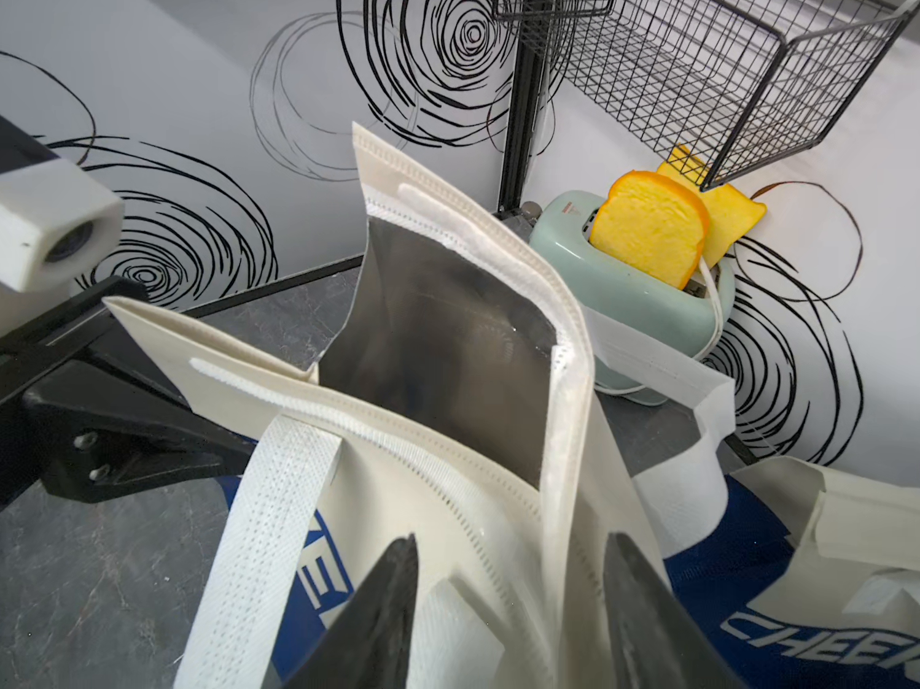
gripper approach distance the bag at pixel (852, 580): 6.7 cm
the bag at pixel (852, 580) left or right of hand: right
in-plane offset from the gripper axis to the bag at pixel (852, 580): 16.8 cm right, 11.1 cm down
